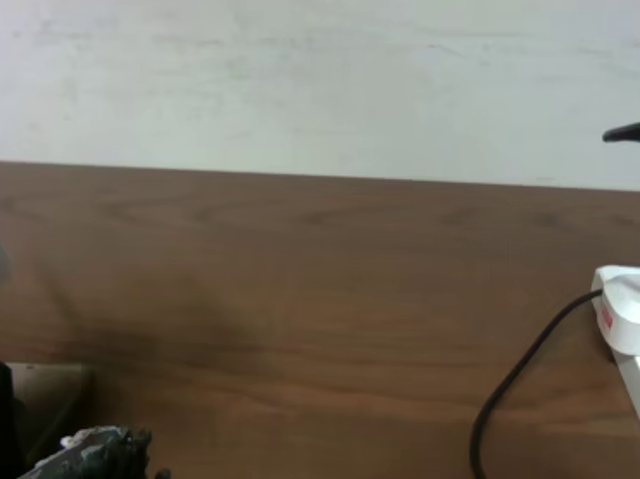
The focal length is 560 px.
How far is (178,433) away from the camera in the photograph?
0.318 metres

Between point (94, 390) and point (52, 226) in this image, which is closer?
point (94, 390)

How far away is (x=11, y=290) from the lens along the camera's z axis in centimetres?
45.8

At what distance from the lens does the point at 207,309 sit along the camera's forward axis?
418 mm

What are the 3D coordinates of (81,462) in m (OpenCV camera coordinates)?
(-0.034, 0.033, 0.086)

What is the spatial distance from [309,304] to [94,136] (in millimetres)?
367

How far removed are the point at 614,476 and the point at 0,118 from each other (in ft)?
2.234

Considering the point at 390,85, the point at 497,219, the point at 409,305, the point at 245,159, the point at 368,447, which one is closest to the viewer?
the point at 368,447

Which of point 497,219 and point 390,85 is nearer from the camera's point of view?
point 497,219

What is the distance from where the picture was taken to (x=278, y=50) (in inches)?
22.13

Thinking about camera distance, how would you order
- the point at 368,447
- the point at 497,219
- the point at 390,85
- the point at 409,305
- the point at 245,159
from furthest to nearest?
1. the point at 245,159
2. the point at 390,85
3. the point at 497,219
4. the point at 409,305
5. the point at 368,447

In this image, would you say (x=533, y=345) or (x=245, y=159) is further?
(x=245, y=159)

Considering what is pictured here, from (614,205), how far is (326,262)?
29.9cm

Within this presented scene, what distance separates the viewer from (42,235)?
53.5 centimetres

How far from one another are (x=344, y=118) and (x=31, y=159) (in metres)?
0.359

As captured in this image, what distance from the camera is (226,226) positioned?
1.739ft

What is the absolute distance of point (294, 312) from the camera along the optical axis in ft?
1.338

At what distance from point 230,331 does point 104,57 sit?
35.6cm

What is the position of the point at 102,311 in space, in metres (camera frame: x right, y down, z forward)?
(-0.152, 0.052, 0.425)

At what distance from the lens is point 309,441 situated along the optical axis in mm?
303

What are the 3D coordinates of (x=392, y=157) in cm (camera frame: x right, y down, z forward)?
(7.9, -8.6, 59.2)

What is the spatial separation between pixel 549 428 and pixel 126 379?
0.833 ft

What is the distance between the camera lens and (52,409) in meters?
0.325
